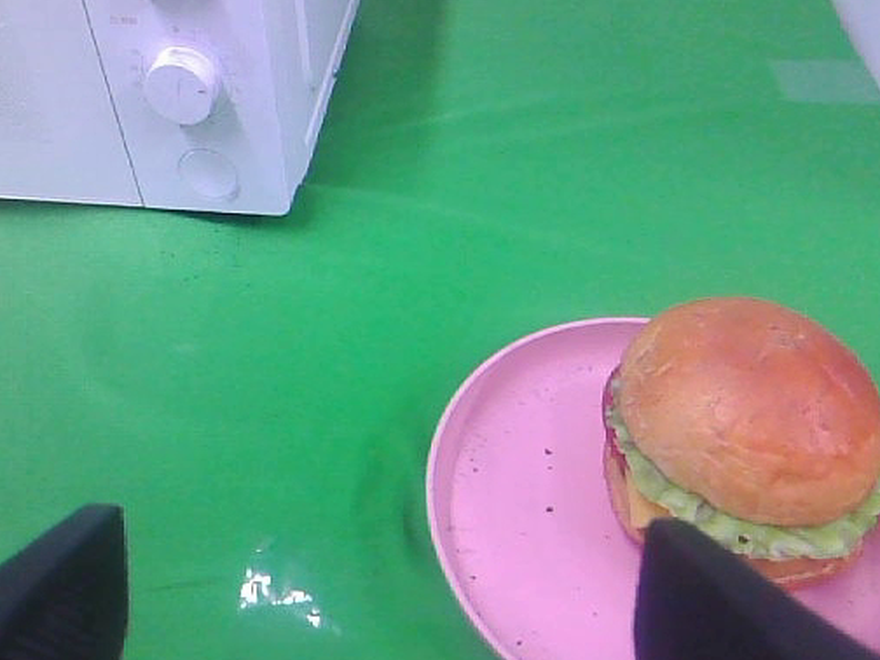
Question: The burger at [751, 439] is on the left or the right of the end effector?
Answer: Right, I think.

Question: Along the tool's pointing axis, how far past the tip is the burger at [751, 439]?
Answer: 196 mm or so.

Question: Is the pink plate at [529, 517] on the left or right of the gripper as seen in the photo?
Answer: Right, judging by the image.

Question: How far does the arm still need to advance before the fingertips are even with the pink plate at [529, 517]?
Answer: That'd be 264 mm.

